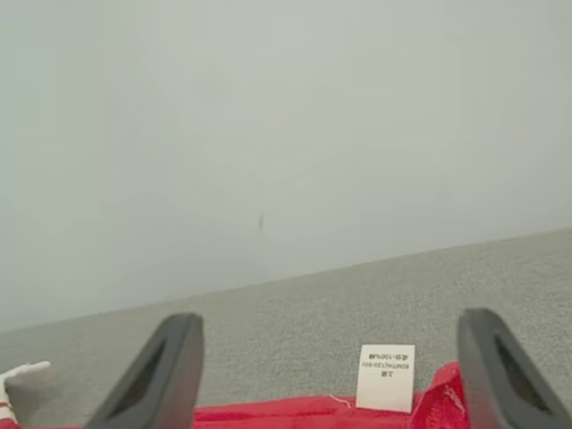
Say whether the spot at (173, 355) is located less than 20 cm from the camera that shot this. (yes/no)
yes
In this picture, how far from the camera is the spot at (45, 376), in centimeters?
about 42.7 cm
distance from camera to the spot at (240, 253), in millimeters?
about 671 mm
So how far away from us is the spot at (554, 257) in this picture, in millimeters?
about 410 mm
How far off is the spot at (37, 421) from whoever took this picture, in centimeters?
about 36.8 cm
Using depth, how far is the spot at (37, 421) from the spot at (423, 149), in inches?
about 16.0 in
